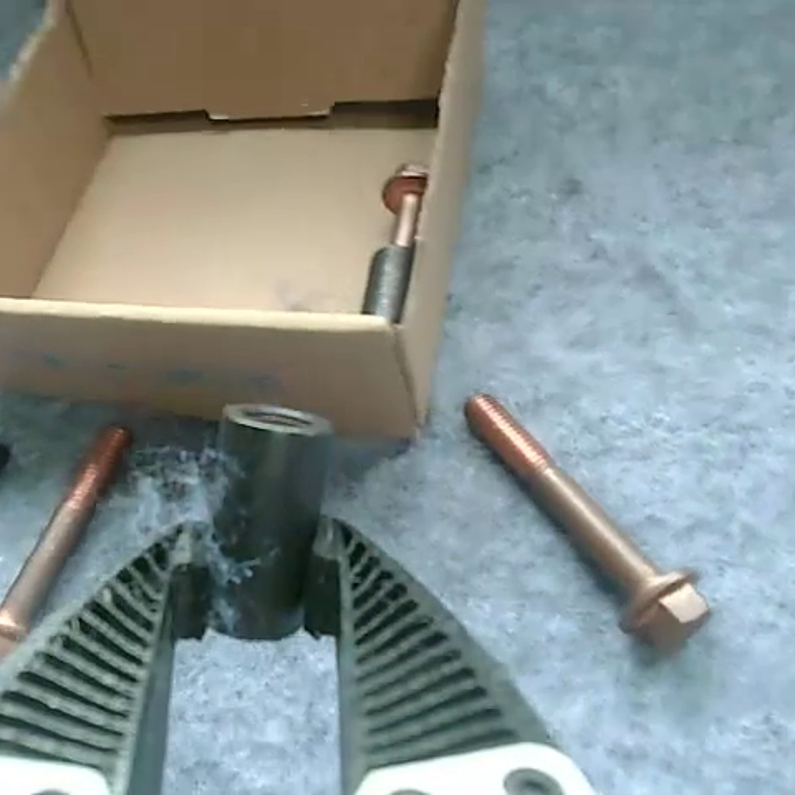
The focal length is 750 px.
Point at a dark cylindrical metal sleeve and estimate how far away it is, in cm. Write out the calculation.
Position in the image: (275, 448)
Edge pixels: (246, 639), (279, 407)
Size in pixels = √((279 - 246)² + (639 - 407)²) = 234 px
Actual size ≈ 3.5 cm
Depth = focal length · actual size / size in pixels = 750 · 3.5 / 234 = 11.2 cm
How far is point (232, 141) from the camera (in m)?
0.290
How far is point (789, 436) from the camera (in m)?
0.179
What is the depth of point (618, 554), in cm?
16.6
